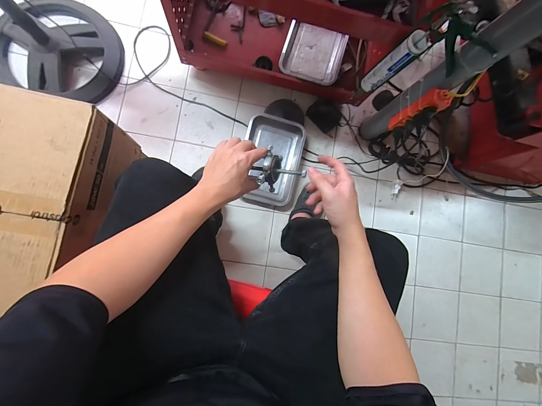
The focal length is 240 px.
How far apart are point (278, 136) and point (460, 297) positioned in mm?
1004

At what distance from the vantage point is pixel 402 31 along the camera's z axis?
61.8 cm

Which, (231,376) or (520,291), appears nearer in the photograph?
(231,376)

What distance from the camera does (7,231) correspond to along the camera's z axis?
379 mm

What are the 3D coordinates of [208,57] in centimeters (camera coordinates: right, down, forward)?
(-23.1, -54.0, 90.1)

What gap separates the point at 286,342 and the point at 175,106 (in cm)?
88.6

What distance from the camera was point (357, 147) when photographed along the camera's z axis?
39.61 inches

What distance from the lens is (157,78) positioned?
3.018ft

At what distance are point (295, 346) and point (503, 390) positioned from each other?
128.1cm

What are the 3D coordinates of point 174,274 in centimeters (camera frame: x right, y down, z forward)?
(-14.2, 10.7, 36.0)

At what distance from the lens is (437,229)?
40.31 inches

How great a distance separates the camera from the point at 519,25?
461 mm

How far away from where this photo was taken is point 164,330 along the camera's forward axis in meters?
0.341

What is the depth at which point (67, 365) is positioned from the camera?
0.216m

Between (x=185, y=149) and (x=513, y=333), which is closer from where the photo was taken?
(x=185, y=149)

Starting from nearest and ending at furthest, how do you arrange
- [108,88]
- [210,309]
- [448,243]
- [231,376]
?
[231,376], [210,309], [108,88], [448,243]

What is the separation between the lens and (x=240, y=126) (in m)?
0.948

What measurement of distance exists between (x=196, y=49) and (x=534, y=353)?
6.164ft

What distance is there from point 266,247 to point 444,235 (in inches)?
29.77

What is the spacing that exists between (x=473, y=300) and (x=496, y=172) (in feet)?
1.938

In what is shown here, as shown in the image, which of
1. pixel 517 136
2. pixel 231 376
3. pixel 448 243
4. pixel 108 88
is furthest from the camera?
pixel 448 243

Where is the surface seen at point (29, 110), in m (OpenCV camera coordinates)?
(-0.400, -0.153, 0.403)

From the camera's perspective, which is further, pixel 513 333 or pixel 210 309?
pixel 513 333
